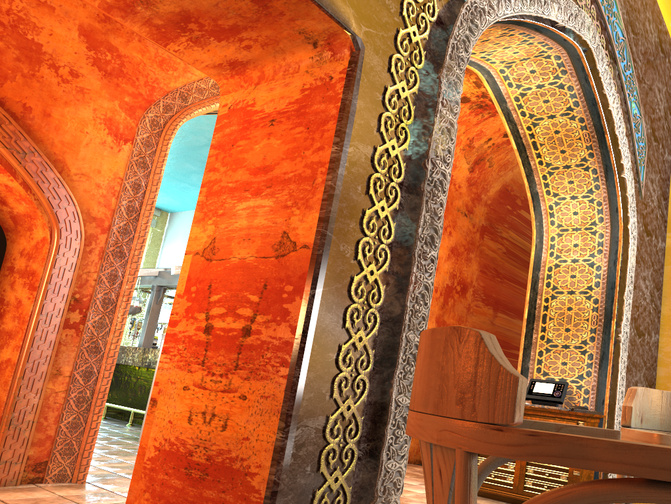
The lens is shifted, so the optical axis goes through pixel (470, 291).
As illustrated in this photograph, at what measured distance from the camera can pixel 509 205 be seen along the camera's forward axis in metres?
10.5

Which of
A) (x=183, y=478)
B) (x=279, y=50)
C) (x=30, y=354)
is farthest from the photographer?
(x=30, y=354)

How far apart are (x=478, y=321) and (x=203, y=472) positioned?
7405 millimetres

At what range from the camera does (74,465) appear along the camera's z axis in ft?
14.9

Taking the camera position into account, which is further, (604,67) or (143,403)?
(143,403)

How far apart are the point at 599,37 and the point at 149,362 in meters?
8.19

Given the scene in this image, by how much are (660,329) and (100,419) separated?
265 inches

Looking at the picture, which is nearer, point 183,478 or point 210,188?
point 183,478

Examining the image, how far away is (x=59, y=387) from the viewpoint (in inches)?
176

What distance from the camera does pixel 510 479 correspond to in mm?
6047

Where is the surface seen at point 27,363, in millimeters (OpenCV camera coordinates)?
(-3374, 549, 4269)

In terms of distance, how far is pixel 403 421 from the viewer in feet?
9.75

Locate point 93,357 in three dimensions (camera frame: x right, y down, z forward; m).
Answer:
(-3.14, 0.55, 4.66)

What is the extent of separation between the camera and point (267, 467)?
2.44 metres

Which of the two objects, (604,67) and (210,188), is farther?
(604,67)

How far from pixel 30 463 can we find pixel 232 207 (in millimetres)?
3030

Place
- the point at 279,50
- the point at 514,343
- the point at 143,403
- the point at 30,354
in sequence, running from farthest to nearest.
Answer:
the point at 514,343, the point at 143,403, the point at 30,354, the point at 279,50

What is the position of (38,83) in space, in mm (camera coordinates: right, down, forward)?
(-3369, -1613, 4326)

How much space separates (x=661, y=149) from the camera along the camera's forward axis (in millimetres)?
7940

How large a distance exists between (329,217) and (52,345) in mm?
3241

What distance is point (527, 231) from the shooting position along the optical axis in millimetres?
11353

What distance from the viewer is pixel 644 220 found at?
23.7 feet

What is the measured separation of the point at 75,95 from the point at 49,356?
2109mm
